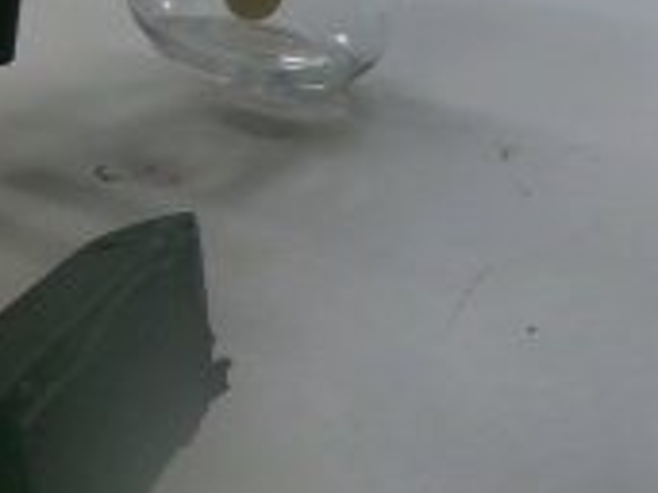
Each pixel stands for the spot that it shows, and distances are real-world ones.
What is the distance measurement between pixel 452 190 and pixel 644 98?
9.5 cm

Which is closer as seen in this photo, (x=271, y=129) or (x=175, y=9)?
(x=175, y=9)

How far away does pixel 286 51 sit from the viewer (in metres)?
0.267

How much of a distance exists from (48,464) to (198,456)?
0.121 meters

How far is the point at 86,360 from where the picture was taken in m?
0.073

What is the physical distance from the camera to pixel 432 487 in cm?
17.1

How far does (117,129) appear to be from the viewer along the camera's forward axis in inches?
12.43

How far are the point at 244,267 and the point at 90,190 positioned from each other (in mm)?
71

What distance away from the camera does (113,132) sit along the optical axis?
1.031ft

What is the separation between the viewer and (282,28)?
0.859 feet

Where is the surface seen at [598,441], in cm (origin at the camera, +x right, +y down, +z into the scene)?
(5.7, 4.2, 17.3)

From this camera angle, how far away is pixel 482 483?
0.169 meters

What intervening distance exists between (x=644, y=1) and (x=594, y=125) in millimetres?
132

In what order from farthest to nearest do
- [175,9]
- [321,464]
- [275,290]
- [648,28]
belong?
[648,28] → [175,9] → [275,290] → [321,464]

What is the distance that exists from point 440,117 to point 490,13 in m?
0.103

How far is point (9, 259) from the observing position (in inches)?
10.03

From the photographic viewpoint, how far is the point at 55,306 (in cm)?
7.7

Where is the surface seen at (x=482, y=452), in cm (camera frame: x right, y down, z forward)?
(3.3, 4.3, 17.6)

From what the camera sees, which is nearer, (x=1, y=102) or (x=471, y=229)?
(x=471, y=229)

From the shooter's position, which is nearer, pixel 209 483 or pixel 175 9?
pixel 209 483

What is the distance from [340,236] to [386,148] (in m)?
0.053

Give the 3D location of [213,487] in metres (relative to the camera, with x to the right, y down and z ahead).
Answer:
(-0.022, 0.048, 0.180)

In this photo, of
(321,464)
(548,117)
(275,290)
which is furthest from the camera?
(548,117)
